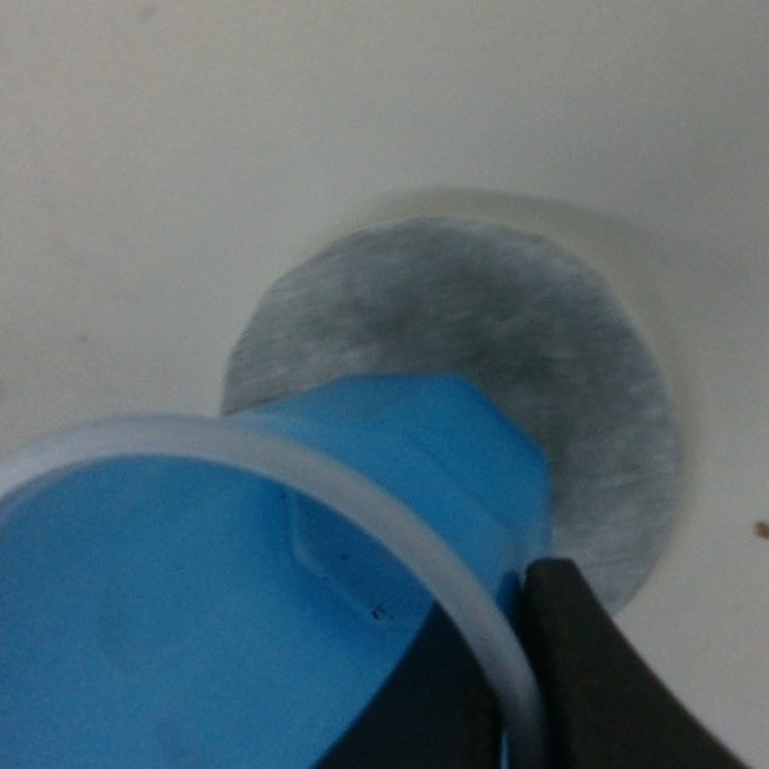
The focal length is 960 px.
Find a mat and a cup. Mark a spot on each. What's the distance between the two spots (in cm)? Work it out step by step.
Mat: at (490, 344), depth ≈ 17.5 cm
Cup: at (182, 588), depth ≈ 16.8 cm
Gap across the image ≈ 6.9 cm
Depth gap = 17.5 - 16.8 = 0.7 cm
Distance = √(gap across the image² + depth gap²) = √(6.9² + 0.7²) = 6.9 cm
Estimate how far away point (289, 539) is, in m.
0.181
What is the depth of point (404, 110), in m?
0.176
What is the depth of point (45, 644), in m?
0.157
